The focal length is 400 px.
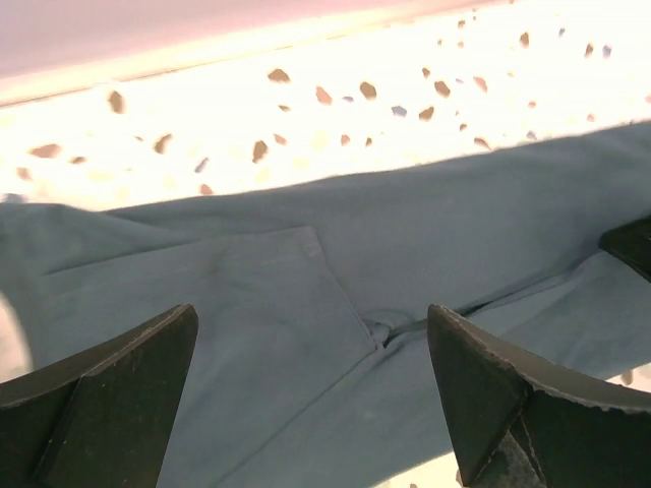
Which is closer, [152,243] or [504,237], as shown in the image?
[152,243]

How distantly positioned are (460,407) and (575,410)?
0.055 meters

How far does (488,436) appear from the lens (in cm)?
9.3

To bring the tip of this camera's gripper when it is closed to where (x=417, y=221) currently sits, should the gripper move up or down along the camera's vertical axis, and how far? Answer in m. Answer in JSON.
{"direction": "up", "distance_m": 0.046}

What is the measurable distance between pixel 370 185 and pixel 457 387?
23.3 cm

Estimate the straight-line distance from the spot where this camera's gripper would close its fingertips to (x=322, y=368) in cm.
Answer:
16.4

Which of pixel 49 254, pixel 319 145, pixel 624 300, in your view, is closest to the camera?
pixel 49 254

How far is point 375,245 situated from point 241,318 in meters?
0.119

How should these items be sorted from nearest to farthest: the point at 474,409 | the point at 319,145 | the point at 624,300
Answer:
the point at 474,409 → the point at 319,145 → the point at 624,300

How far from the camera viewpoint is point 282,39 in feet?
1.101

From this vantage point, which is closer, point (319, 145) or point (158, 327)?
point (158, 327)

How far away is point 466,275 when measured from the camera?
0.332 m

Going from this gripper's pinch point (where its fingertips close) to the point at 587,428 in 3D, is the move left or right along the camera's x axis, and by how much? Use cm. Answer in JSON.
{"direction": "right", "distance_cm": 4.6}

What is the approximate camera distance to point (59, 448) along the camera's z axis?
0.237 ft

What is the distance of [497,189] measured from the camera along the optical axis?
351 mm

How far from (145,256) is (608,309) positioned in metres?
0.394

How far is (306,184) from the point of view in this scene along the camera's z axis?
31.8 cm

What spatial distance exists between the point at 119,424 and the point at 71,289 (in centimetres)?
22.3

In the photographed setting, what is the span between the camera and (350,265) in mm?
314

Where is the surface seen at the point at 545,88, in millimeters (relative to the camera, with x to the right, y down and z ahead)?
(207, -153, 380)

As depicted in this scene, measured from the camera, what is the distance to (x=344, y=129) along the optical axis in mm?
332

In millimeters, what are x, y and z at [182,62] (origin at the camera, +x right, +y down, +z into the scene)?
(-120, -148, 315)

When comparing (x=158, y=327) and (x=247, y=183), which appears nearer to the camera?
(x=158, y=327)

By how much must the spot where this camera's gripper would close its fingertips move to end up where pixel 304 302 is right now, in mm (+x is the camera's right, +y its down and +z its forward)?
(-13, 18, 155)

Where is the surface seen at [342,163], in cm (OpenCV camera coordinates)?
(0.8, -6.9, 32.7)

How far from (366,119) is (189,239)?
0.175m

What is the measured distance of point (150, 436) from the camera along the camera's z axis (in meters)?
0.109
